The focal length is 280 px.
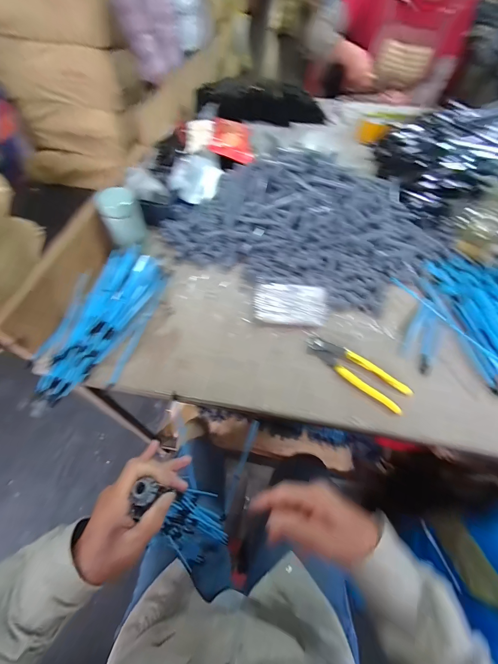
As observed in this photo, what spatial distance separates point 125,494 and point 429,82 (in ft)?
5.19

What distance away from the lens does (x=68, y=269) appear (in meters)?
0.49

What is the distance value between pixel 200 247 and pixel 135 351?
0.25 meters

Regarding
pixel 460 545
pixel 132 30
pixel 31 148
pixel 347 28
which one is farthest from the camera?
pixel 31 148

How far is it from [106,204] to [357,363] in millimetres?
529

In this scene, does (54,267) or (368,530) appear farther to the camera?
(54,267)

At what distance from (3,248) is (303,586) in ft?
5.37

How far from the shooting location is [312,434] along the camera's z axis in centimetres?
89.0

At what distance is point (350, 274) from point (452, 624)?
1.568 feet

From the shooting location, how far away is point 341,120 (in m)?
0.96

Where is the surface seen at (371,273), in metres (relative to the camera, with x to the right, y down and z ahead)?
(0.240, -0.115, 0.550)

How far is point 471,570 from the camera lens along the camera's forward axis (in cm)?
48.0

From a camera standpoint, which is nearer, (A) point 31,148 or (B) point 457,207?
(B) point 457,207

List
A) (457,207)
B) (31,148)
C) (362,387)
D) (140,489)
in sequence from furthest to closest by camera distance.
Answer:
(31,148) → (457,207) → (362,387) → (140,489)

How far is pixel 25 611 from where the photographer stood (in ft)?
0.79

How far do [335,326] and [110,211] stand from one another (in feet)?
1.50

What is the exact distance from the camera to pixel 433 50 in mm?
1002

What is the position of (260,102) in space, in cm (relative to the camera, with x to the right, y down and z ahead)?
(3.5, -68.0, 83.4)

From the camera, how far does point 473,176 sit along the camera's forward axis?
1.947 ft

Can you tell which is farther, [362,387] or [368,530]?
[362,387]

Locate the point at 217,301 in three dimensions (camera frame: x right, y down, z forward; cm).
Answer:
(-6.1, -5.8, 53.9)

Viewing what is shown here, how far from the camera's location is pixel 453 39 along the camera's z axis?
0.96m

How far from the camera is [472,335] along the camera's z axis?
18.56 inches
